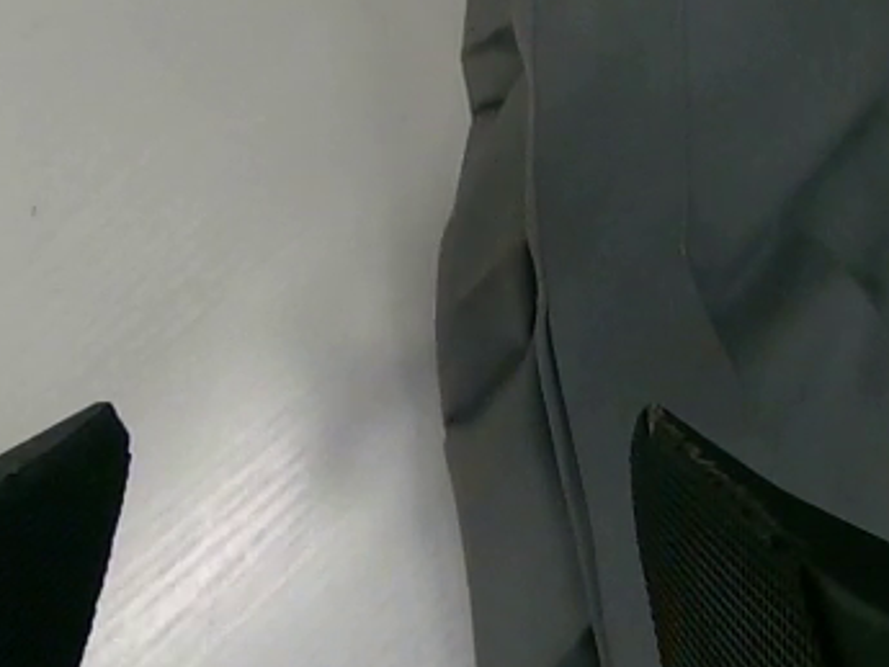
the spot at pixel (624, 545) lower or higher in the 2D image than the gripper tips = lower
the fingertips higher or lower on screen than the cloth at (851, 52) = lower
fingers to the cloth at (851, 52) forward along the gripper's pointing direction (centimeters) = 14
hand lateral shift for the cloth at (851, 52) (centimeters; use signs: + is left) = -12
